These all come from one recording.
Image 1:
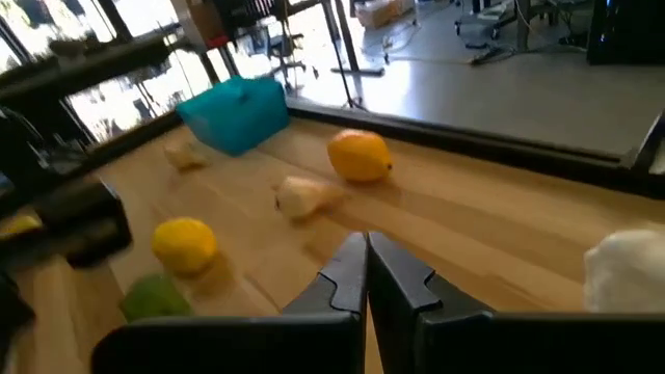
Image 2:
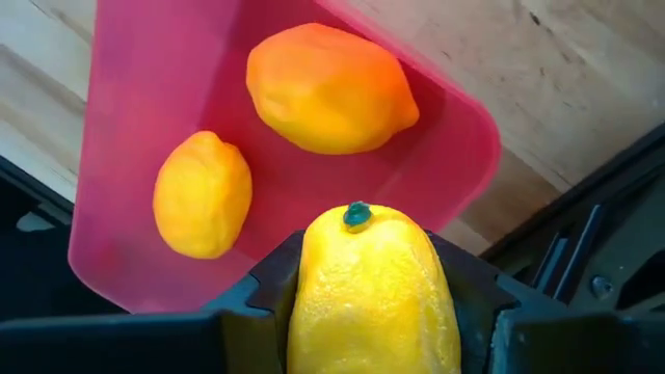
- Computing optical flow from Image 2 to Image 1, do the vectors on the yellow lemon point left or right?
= right
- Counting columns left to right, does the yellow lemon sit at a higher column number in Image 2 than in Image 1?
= no
